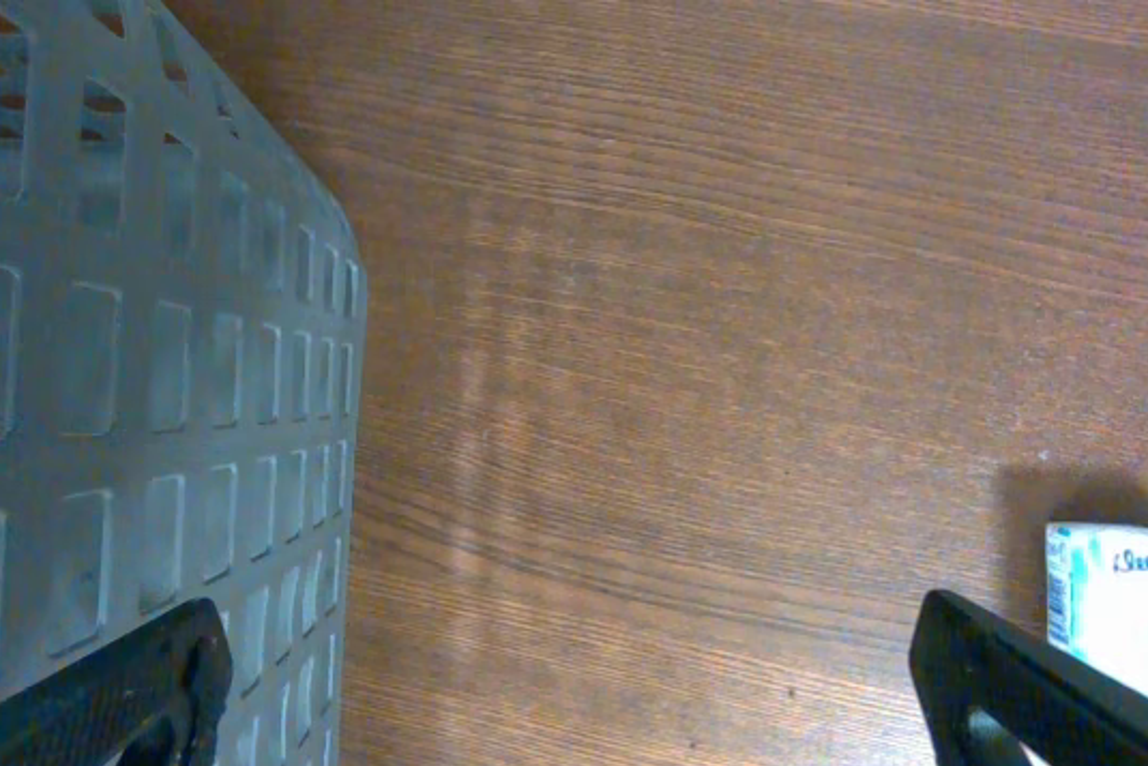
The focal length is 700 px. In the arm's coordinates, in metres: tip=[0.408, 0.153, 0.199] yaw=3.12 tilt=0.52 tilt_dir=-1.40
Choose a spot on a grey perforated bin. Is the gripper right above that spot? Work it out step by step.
Grey perforated bin: at (127, 286)
Going straight down, the gripper lands at: (624, 490)
Error right in the image ≈ -0.087 m
Error up in the image ≈ 0.054 m
Image right, in the arm's axes = (cos(yaw), sin(yaw)) = (cos(3.12), sin(3.12)) = (-1.000, 0.022)
Image up, in the arm's axes = (-sin(yaw), cos(yaw)) = (-0.022, -1.000)
Move = error right × image right + error up × image up = -0.087 × (-1.000, 0.022) + 0.054 × (-0.022, -1.000) = (0.086, -0.056) m
New position = tip + move = (0.408, 0.153) + (0.086, -0.056) = (0.494, 0.097) m
Length of the move = √(0.086² + (-0.056)²) = 0.103 m
Lined up (within 0.02 m)? 0.103 ≥ 0.02, so no
